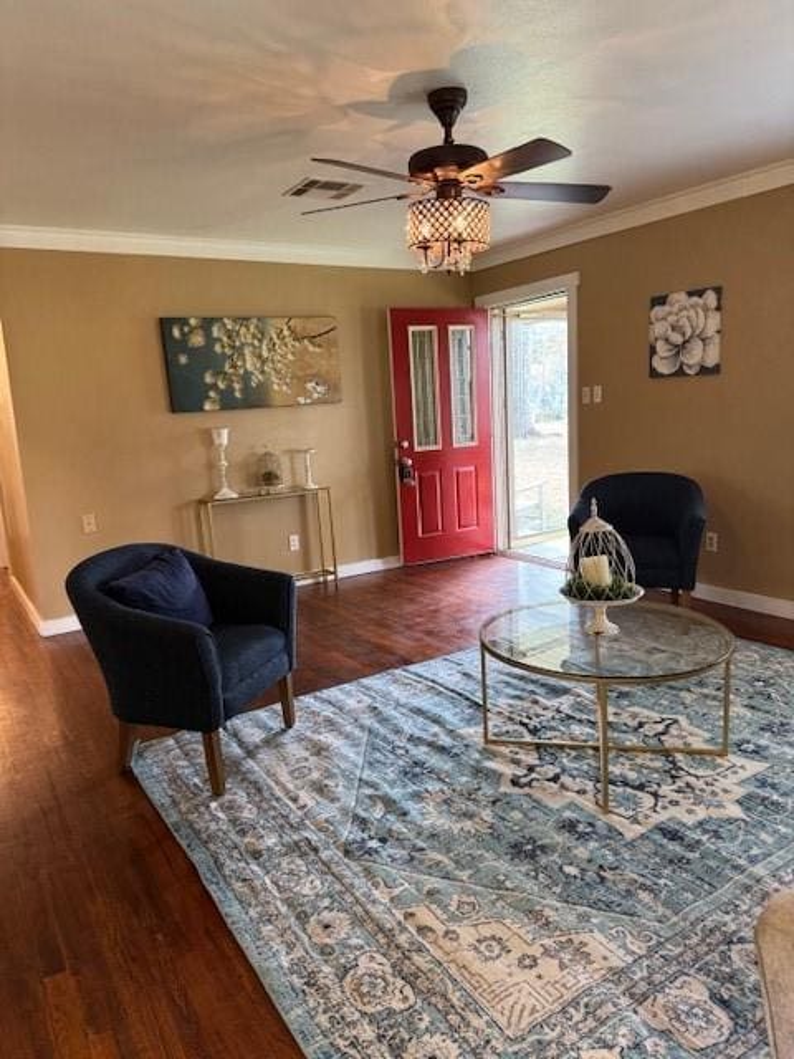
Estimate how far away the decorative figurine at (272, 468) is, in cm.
503.1
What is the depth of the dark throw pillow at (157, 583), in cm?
265.2
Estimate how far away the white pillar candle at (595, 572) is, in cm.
244.7
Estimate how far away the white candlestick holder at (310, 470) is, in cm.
520.7
